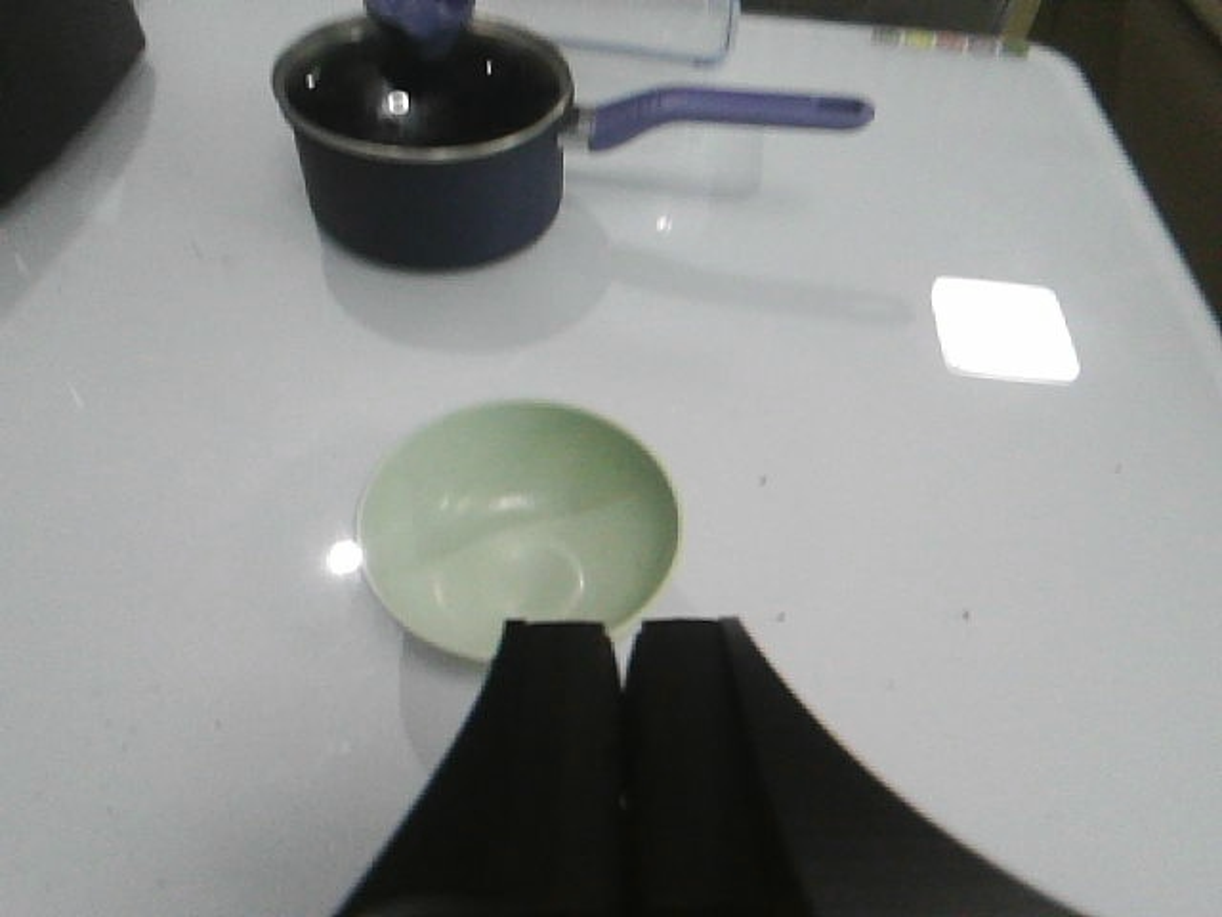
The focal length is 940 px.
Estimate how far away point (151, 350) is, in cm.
51.4
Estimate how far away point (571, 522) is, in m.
0.46
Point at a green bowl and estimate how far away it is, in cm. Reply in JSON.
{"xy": [524, 511], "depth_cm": 46.2}
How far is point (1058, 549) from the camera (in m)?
0.47
